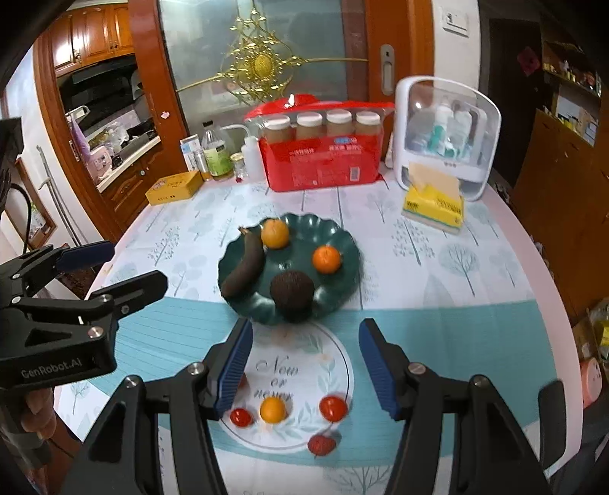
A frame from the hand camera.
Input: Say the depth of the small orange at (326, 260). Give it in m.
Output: 0.365 m
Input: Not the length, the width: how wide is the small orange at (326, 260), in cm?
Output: 4.7 cm
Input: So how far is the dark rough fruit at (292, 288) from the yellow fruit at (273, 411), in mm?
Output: 163 mm
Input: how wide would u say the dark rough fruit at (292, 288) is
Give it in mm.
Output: 60 mm
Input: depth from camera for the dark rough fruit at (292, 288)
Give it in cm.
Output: 30.9 cm
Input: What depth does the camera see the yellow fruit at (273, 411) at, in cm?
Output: 23.1 cm
